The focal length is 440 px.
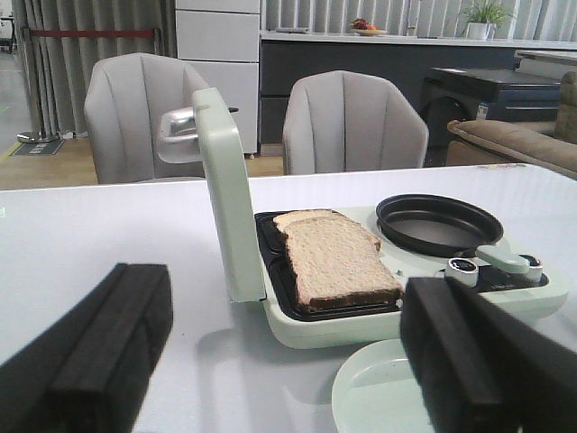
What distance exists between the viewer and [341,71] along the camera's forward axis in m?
1.50

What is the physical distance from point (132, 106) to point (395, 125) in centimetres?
94.1

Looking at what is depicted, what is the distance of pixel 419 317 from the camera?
97 mm

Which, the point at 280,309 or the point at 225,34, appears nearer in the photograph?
the point at 280,309

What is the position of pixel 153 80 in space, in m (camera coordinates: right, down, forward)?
(-0.507, -0.432, 1.662)

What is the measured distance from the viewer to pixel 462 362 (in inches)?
3.12

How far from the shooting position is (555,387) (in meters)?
0.06

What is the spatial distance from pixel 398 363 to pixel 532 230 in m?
0.46

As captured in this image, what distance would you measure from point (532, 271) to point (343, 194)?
425 millimetres

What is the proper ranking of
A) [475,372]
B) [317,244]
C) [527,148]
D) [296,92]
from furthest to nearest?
[527,148] → [296,92] → [317,244] → [475,372]

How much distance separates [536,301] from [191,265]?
0.42 m

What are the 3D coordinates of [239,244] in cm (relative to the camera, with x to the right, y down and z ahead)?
(-4.0, 3.8, 35.6)

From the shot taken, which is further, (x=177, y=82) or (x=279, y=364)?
(x=177, y=82)

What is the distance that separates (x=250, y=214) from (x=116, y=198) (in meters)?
0.55

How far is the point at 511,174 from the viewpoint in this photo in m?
1.04

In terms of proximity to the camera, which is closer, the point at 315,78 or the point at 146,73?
the point at 315,78

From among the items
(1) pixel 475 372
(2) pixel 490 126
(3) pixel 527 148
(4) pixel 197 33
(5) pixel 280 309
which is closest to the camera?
(1) pixel 475 372

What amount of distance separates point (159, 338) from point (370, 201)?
0.78 meters

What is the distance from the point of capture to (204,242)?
0.68m

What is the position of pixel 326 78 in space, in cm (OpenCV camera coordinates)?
(12.3, -38.5, 145.3)

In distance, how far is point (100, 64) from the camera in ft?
5.15

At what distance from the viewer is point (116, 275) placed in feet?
0.33

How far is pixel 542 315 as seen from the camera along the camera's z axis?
1.604 feet
